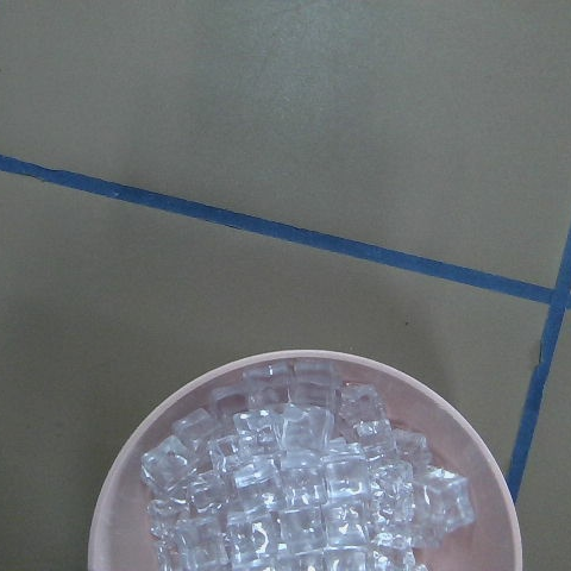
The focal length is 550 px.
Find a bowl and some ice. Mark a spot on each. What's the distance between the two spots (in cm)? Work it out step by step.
Bowl: at (485, 546), depth ~ 27.6 cm
Ice: at (303, 535), depth ~ 29.4 cm
Gap across the image ~ 8.9 cm
Depth gap = 29.4 - 27.6 = 1.8 cm
Straight-line distance = sqrt(gap across the image**2 + depth gap**2) = sqrt(8.9**2 + 1.8**2) = 9.1 cm
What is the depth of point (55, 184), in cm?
35.6
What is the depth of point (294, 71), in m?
0.353
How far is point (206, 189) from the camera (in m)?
0.354
